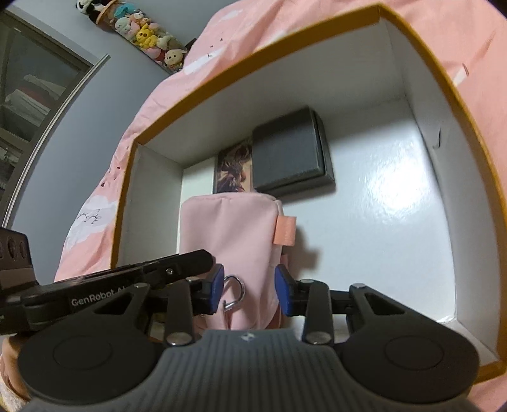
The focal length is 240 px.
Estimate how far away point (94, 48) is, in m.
1.153
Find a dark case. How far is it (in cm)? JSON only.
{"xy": [291, 157], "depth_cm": 20.7}
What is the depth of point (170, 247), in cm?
27.7
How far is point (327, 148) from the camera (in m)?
0.210
